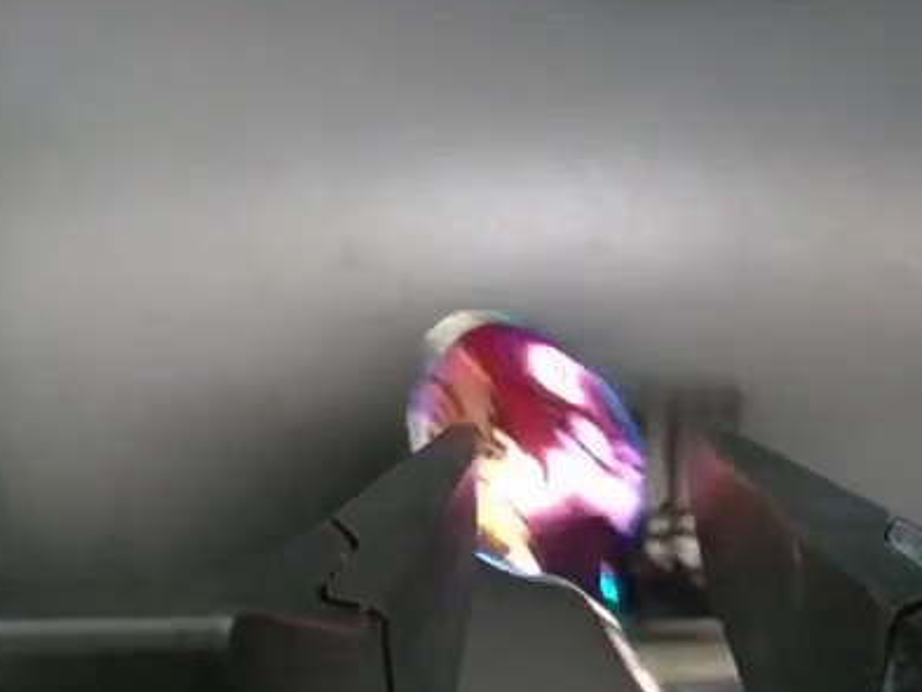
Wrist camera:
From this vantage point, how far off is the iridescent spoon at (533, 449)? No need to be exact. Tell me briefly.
Estimated at 128 millimeters.
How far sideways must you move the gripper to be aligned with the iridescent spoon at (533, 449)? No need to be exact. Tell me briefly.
7 millimeters to the left to line up with the iridescent spoon at (533, 449).
